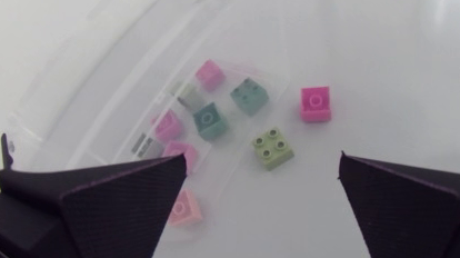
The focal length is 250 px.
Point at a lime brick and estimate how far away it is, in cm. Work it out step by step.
Location: (273, 149)
Endpoints: (262, 135), (280, 163)
Apparent size = sqrt((280 - 262)^2 + (163 - 135)^2) = 33 px
Actual size: about 3.4 cm
Depth = focal length * actual size / apparent size = 250 * 3.4 / 33 = 25.8 cm
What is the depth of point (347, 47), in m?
0.316
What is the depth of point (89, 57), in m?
0.472
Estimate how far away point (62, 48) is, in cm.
40.9
